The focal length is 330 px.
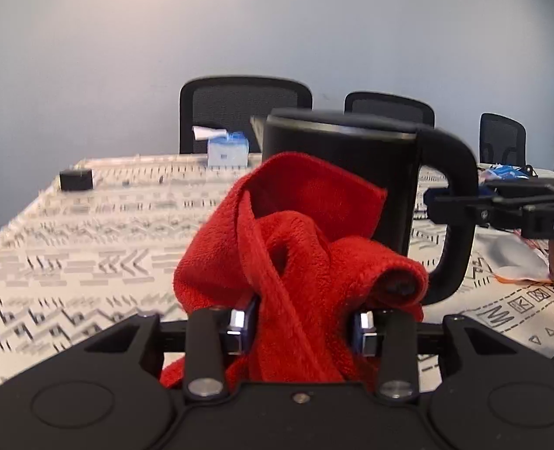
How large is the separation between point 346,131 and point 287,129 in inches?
1.39

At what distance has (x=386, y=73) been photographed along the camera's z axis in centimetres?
174.5

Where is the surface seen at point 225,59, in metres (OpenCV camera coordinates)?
(-0.277, -0.848, 1.523)

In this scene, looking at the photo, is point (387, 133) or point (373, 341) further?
point (387, 133)

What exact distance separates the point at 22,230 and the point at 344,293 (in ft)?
1.56

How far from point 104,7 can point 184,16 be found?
0.45 meters

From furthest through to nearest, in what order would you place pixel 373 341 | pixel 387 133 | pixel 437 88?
pixel 437 88 → pixel 387 133 → pixel 373 341

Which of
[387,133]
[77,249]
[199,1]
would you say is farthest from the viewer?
[199,1]

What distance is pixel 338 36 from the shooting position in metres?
1.60

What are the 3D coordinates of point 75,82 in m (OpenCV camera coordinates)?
(-1.052, -0.714, 1.333)

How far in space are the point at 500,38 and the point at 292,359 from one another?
288.0 centimetres

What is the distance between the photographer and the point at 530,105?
213.0cm

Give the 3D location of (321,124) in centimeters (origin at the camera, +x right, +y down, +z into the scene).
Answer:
(2.5, -5.9, 18.3)

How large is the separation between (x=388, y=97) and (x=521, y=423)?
55.67 inches

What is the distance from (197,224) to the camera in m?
0.45

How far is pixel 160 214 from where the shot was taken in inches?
18.63

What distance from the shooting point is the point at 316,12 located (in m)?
1.52

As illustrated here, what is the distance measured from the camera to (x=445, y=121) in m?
1.96

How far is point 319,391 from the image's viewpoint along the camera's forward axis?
0.208 feet

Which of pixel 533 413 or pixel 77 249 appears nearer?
pixel 533 413

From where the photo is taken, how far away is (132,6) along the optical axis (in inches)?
50.18

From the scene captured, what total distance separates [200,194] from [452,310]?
0.45 metres

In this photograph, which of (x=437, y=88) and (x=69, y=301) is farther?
(x=437, y=88)
